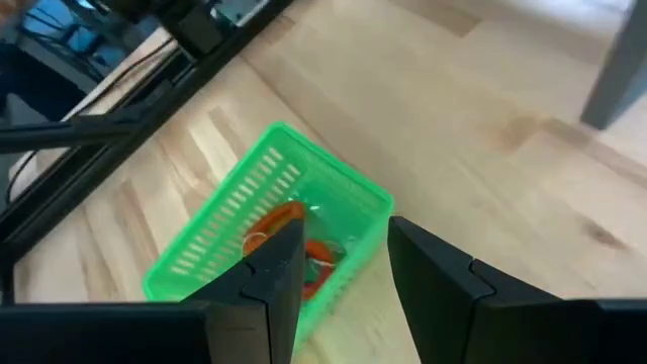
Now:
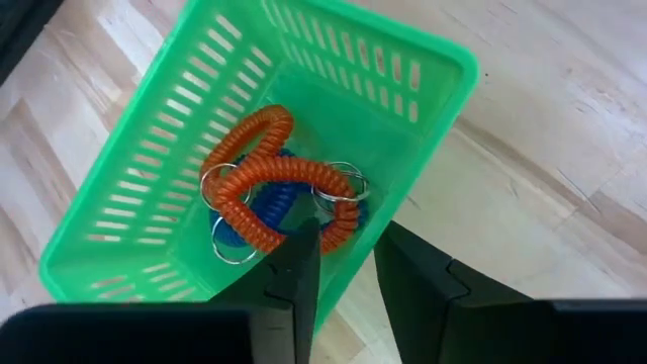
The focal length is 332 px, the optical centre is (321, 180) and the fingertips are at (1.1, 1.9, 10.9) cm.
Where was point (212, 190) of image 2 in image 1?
[248, 248]
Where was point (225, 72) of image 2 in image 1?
[270, 178]
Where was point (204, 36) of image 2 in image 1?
[261, 159]
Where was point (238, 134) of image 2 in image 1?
[271, 216]
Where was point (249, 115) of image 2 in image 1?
[280, 205]
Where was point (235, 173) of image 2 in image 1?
[264, 239]
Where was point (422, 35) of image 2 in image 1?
[368, 182]
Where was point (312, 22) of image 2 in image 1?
[321, 161]
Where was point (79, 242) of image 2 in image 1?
[167, 271]
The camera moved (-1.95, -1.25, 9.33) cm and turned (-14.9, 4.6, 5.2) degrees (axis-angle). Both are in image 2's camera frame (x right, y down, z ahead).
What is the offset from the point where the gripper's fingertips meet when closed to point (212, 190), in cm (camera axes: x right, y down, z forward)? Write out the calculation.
Same point in image 1: (248, 248)
Lens distortion: small
With the camera's turn undone = (248, 248) rotated by (14.9, -4.6, -5.2) degrees = (224, 169)
Shift in y = 169 - 190 = -21 px
Pixels from centre = 169 - 180 = -11 px
Depth = (focal length × move down - pixels from centre × move ahead) / shift = (332 × (-1.25) - (-11) × 9.33) / (-21) = (-415 - (-102.63)) / (-21) = -312.37 / (-21) = 14.9 cm
Right of the camera = (x - centre x) × depth / focal length = (212 - 321) × 14.9 / 332 = -4.9 cm
Down from the camera = (y - centre y) × depth / focal length = (190 - 180) × 14.9 / 332 = 0.4 cm
Offset = (right, down, depth) - fingertips = (-4.9, 0.4, 14.9) - (1.1, 1.9, 10.9) = (-6.0, -1.5, 4.0) cm
Between the fingers? no
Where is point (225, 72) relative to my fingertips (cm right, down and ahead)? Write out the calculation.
Same point in image 1: (270, 178)
Lens distortion: small
With the camera's turn undone = (270, 178) rotated by (14.9, -4.6, -5.2) degrees = (236, 95)
Shift in y = 95 - 72 = 23 px
Pixels from centre = 95 - 180 = -85 px
Depth = (focal length × move down - pixels from centre × move ahead) / shift = (332 × (-1.25) - (-85) × 9.33) / 23 = (-415 - (-793.05)) / 23 = 378.05 / 23 = 16.4 cm
Right of the camera = (x - centre x) × depth / focal length = (225 - 321) × 16.4 / 332 = -4.7 cm
Down from the camera = (y - centre y) × depth / focal length = (72 - 180) × 16.4 / 332 = -5.3 cm
Offset = (right, down, depth) - fingertips = (-4.7, -5.3, 16.4) - (1.1, 1.9, 10.9) = (-5.8, -7.2, 5.5) cm
Between the fingers? no
